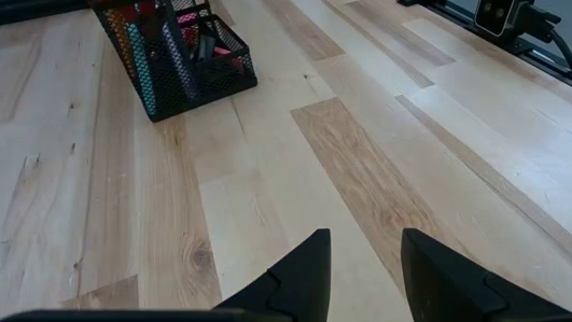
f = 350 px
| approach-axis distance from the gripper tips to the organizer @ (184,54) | 8.9 inches |
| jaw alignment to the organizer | left 5.6 inches, up 2.3 inches |
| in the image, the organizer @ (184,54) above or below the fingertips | above |
